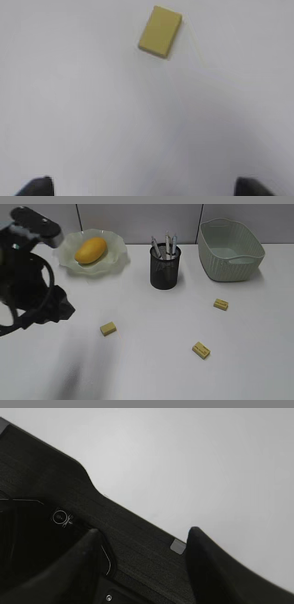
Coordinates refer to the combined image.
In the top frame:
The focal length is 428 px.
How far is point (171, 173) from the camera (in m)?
0.28
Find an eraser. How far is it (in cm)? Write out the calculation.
Location: (159, 32)
Edges: (151, 54), (169, 10)
Apparent size = √((169 - 151)² + (54 - 10)²) = 48 px
Physical size ≈ 3.3 cm
Distance = focal length · physical size / apparent size = 428 · 3.3 / 48 = 29.4 cm
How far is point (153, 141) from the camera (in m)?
0.29
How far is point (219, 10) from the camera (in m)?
0.30
